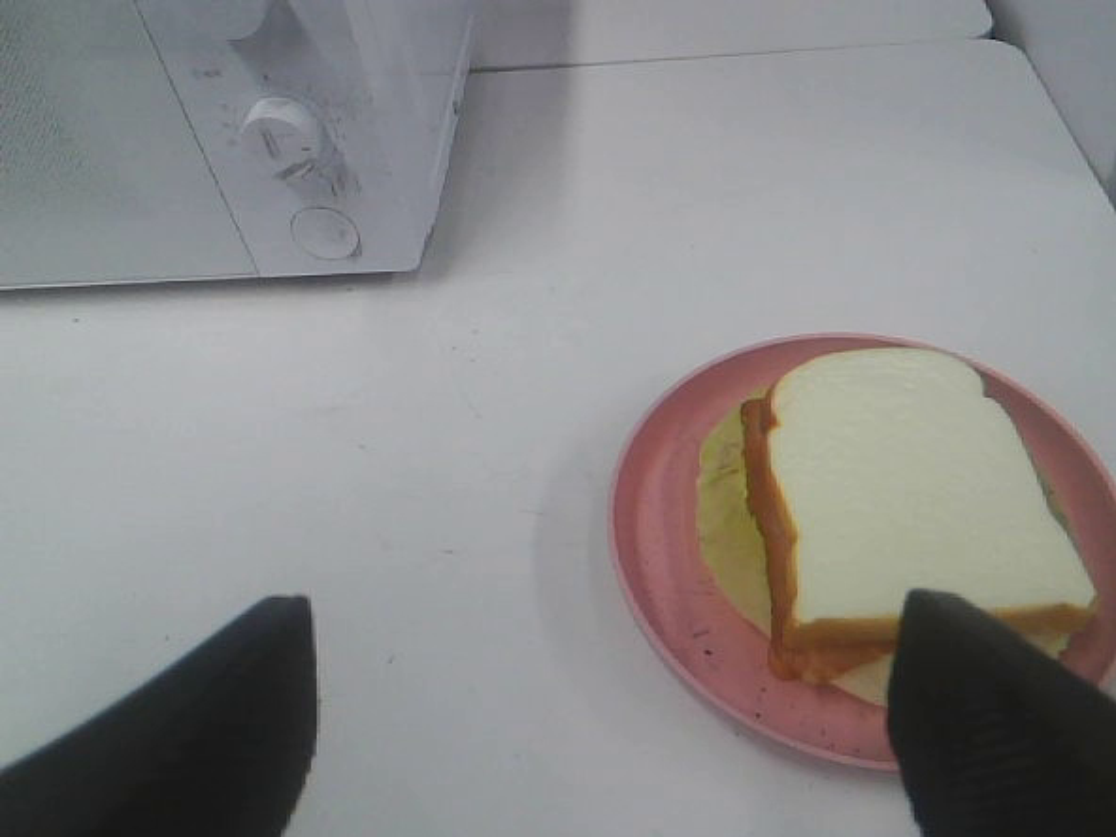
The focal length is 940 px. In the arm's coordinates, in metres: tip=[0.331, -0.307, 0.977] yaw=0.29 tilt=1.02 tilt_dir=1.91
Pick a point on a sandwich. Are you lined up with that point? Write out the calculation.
Sandwich: pixel (919, 494)
Spot straight below the gripper: below the picture
Offset right in the picture: about 0.112 m
Offset up in the picture: about 0.148 m
Picture right, in the arm's axes = (cos(yaw), sin(yaw)) = (cos(0.29), sin(0.29)) = (0.958, 0.286)
Picture up, in the arm's axes = (-sin(yaw), cos(yaw)) = (-0.286, 0.958)
Move = offset right * picture right + offset up * picture up = 0.112 * (0.958, 0.286) + 0.148 * (-0.286, 0.958) = (0.065, 0.174) m
Goal = tip + move = (0.331, -0.307) + (0.065, 0.174) = (0.396, -0.133) m
Length of the move = sqrt(0.065^2 + 0.174^2) = 0.186 m
Lined up (within 0.02 m)? 0.186 >= 0.02, so no
